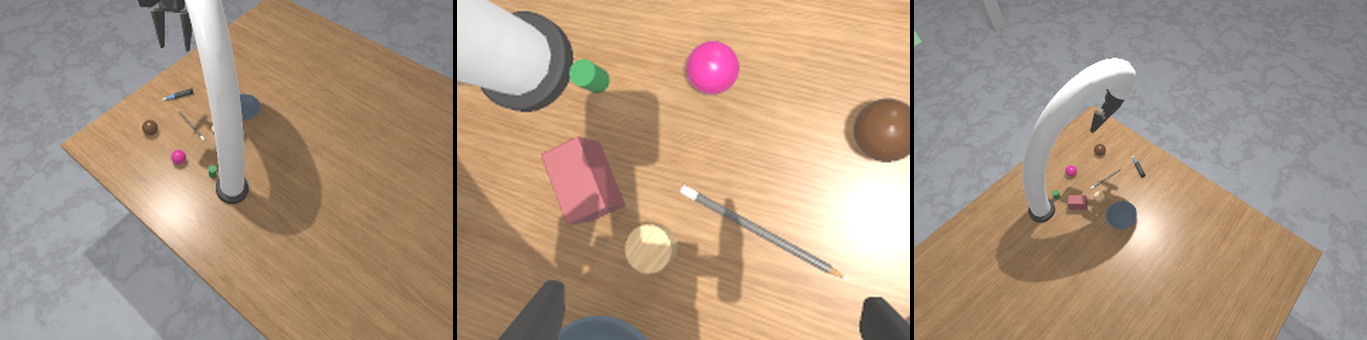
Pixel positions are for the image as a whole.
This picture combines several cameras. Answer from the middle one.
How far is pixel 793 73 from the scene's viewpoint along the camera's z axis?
0.403 m

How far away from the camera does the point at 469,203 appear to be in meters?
0.467

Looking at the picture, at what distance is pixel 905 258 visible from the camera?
380 millimetres

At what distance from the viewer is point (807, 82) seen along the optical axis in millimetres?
400

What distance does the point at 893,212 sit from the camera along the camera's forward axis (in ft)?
1.256

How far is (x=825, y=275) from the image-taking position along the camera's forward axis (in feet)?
1.289

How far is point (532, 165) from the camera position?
454mm
